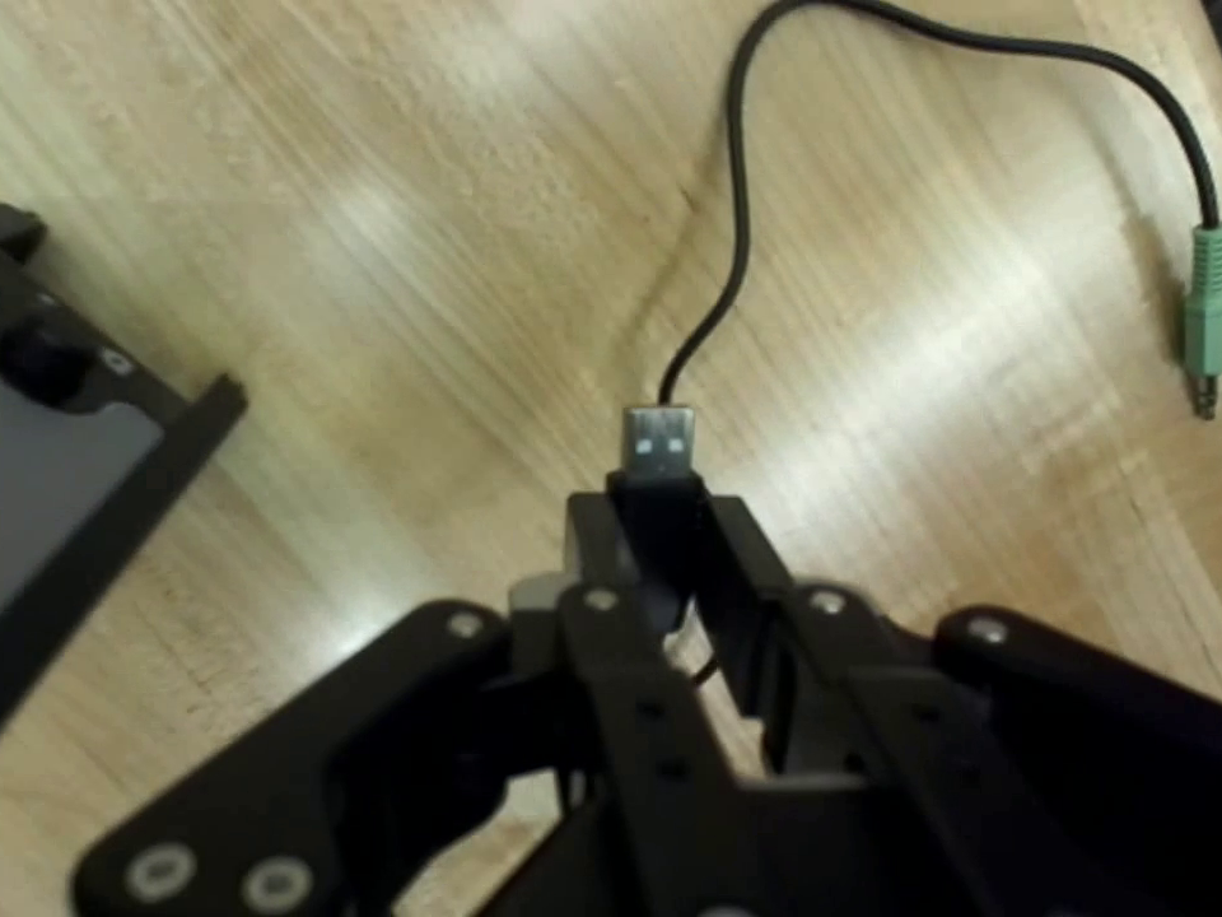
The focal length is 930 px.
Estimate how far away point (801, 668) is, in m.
0.118
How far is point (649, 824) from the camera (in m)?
0.078
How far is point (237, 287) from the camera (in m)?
0.210
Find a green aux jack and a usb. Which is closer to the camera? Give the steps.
Green aux jack: at (1209, 305), depth ≈ 21.0 cm
Usb: at (658, 440), depth ≈ 16.5 cm
Comparison: 16.5 < 21.0
Closer: usb
